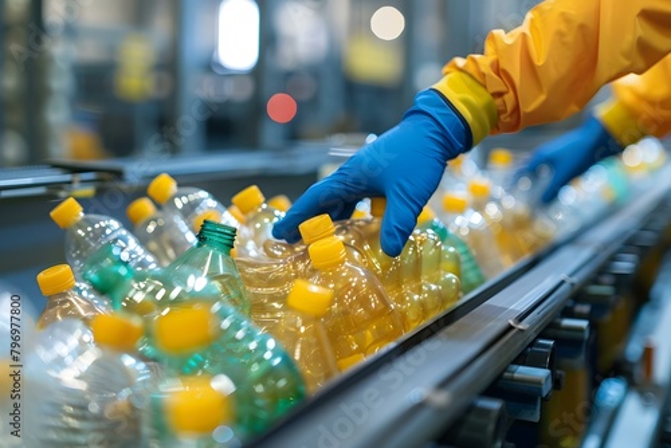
- estimated depth of the crushed plastic bottle seen at 97,236 (centimetres): 98.1
- the yellow sleeve cuff seen at 470,102 depth (centimetres): 101.6
- the crushed plastic bottle seen at 97,236 grasp width (centimetres): 5.6
- the plastic bottle seen at 224,352 depth value (centimetres): 75.9
- straight-line distance the plastic bottle seen at 224,352 to the yellow sleeve cuff seen at 470,102 (centimetres): 37.0
